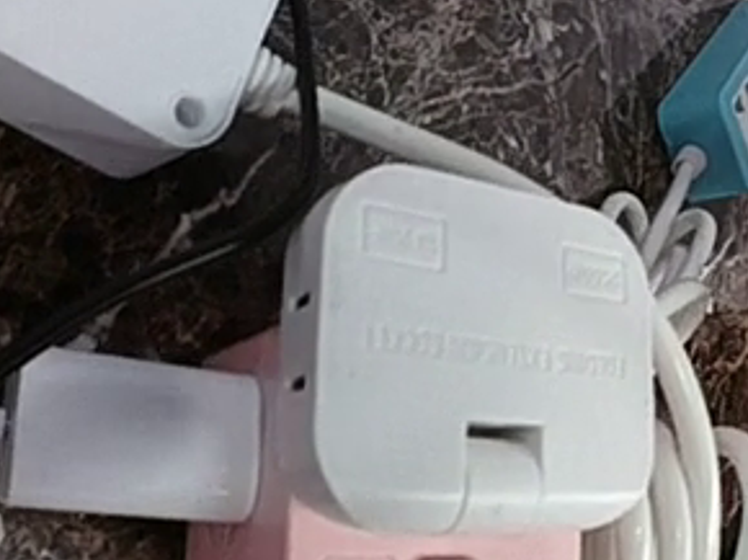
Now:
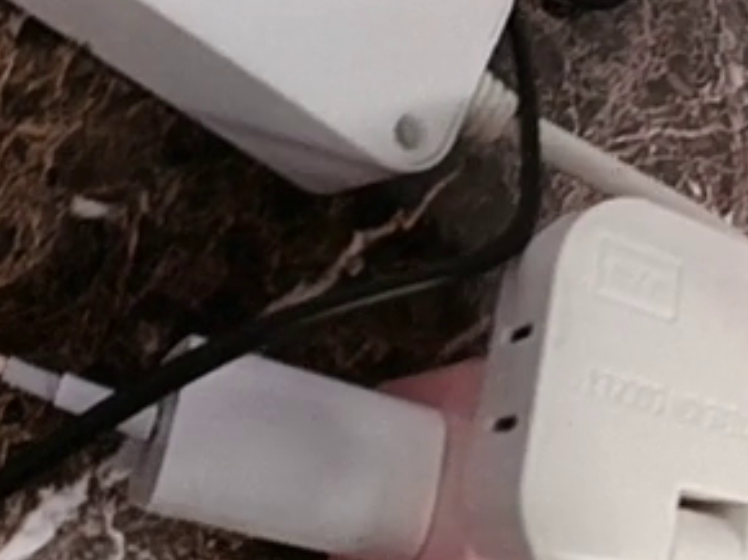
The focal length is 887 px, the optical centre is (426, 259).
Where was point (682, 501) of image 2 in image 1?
[472, 432]
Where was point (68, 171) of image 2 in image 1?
out of view
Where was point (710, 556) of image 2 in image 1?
[508, 478]
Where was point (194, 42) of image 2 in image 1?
[11, 59]
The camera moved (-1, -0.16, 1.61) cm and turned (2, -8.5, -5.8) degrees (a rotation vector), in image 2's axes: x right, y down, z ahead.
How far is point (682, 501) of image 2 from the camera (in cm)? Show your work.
Match in image 1: (472, 432)
Lens distortion: too large to triangulate
Depth ≈ 11.8 cm
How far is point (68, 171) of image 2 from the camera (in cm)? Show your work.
Match in image 1: out of view, so can't triangulate
Depth ≈ 15.1 cm
